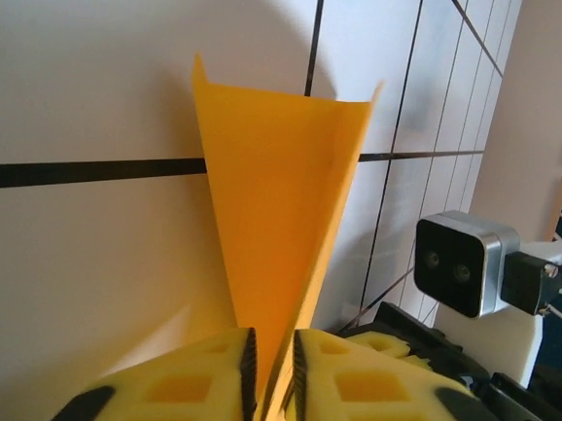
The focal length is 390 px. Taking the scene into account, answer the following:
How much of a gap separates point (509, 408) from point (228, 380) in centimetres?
15.8

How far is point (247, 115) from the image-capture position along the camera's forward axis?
96 millimetres

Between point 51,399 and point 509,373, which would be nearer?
point 51,399

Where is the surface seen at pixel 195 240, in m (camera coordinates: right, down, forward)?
(-0.023, 0.008, 0.104)

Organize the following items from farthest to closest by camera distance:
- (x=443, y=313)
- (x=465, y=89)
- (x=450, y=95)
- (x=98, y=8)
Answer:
(x=465, y=89) → (x=450, y=95) → (x=443, y=313) → (x=98, y=8)

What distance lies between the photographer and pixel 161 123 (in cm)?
8.5

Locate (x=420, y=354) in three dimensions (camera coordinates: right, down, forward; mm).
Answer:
(66, 68, 184)

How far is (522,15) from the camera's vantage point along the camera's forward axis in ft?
1.773

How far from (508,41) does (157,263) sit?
1.782 feet

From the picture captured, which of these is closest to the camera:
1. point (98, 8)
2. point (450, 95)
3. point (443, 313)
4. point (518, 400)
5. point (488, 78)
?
point (98, 8)

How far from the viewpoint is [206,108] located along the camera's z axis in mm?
92

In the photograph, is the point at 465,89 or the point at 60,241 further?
the point at 465,89

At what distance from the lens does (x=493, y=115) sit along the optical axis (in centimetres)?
57.8

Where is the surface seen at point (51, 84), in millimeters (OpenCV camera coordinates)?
(-39, -22, 64)

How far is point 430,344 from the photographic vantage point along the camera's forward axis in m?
0.197

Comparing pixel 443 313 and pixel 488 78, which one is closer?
pixel 443 313

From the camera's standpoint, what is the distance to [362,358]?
75mm

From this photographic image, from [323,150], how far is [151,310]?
6.4 cm

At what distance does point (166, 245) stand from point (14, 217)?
36 millimetres

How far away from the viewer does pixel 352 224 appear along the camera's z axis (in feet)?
0.641

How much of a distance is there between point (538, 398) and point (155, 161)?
0.188 metres

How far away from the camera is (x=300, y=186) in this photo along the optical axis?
10.8 centimetres
